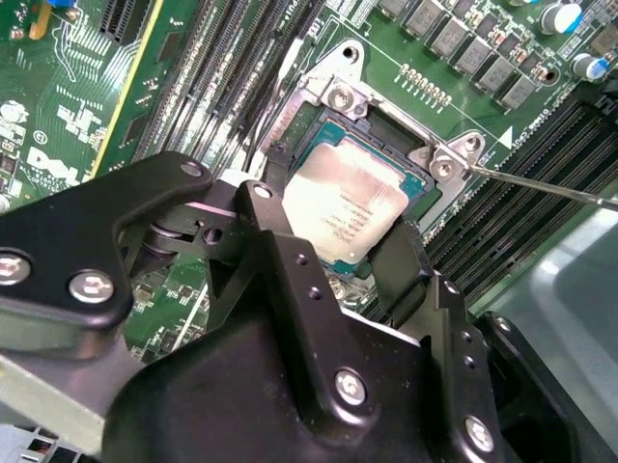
Prompt: which is nearer, the surface at (552,98) or the surface at (466,345)
Response: the surface at (466,345)

Prompt: which is nearer, the surface at (462,52) or the surface at (232,165)
Response: the surface at (462,52)

Prompt: Of the surface at (433,272) and the cpu at (340,204), which sits deeper in the scene?
Response: the cpu at (340,204)

Prompt: In this picture, how far from the camera is the open socket at (333,95)?
Response: ~12.9 centimetres

Prompt: Give me the range from the camera to the surface at (572,118).
Response: ~13.3 centimetres

